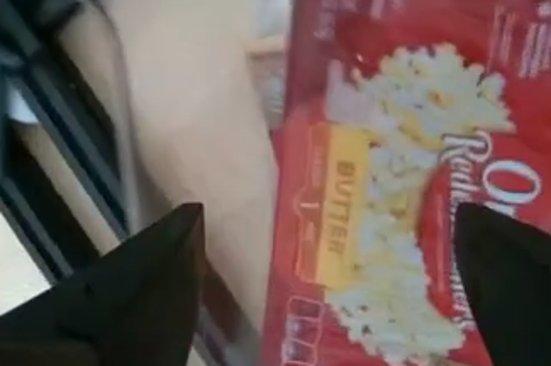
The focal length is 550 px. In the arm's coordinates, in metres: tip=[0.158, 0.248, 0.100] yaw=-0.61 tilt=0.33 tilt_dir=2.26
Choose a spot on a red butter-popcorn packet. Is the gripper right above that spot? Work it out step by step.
Red butter-popcorn packet: at (460, 170)
Spot straight below the gripper: (382, 128)
Error right in the picture ≈ 0.025 m
Error up in the picture ≈ -0.012 m
Picture right, in the arm's axes = (cos(yaw), sin(yaw)) = (cos(-0.61), sin(-0.61)) = (0.820, -0.573)
Picture up, in the arm's axes = (-sin(yaw), cos(yaw)) = (0.573, 0.820)
Move = error right · picture right + error up · picture up = 0.025 · (0.820, -0.573) + (-0.012) · (0.573, 0.820) = (0.014, -0.024) m
Goal = tip + move = (0.158, 0.248) + (0.014, -0.024) = (0.172, 0.224) m
Distance to move = √(0.014² + (-0.024)²) = 0.028 m
Lined up (within 0.02 m)? 0.028 ≥ 0.02, so no
